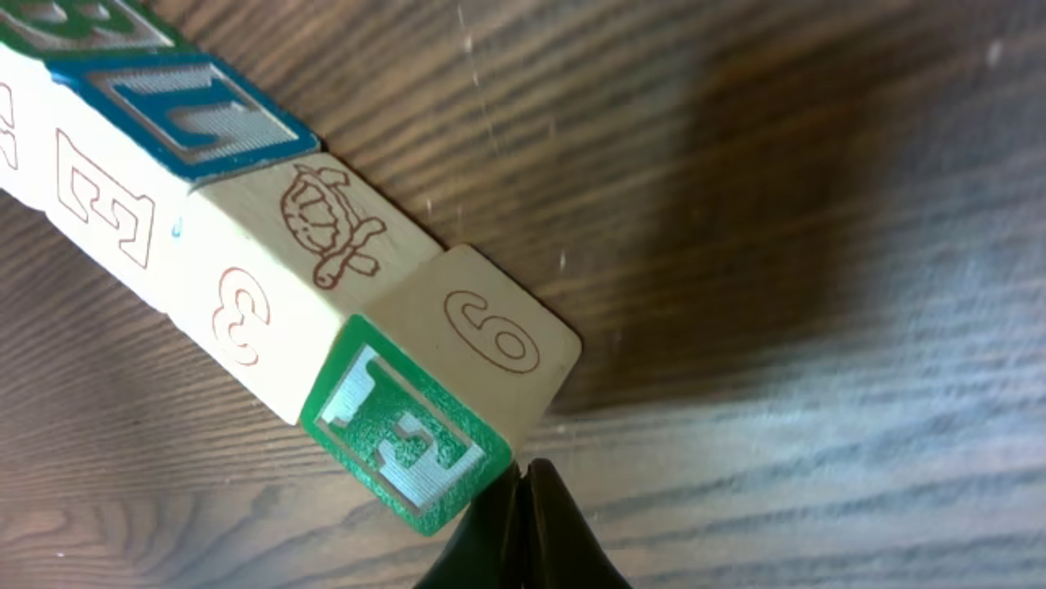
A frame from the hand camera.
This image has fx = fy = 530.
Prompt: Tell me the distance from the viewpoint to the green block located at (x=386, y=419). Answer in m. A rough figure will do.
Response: around 0.08 metres

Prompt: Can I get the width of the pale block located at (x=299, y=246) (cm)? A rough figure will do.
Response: around 3 centimetres

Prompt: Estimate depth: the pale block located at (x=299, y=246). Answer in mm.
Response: around 84 millimetres

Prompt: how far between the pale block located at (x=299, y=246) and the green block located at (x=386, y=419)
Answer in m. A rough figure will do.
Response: around 0.03 metres

